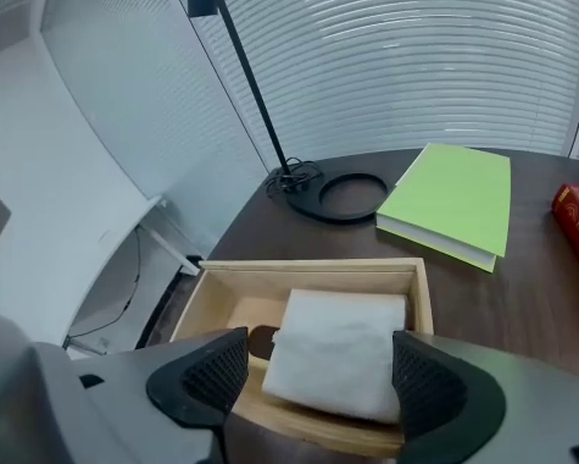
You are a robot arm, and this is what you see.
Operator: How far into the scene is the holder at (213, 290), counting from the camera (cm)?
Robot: The holder at (213, 290) sits about 21.5cm away.
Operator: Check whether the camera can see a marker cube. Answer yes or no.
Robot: No
